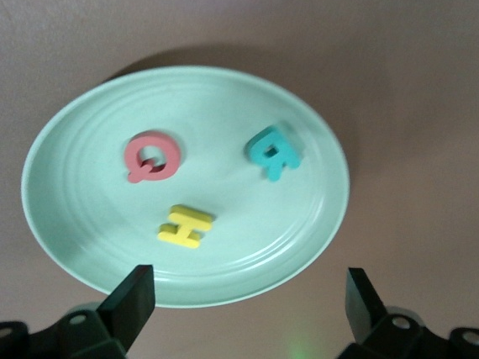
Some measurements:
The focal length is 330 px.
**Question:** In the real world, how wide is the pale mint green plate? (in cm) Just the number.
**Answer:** 19

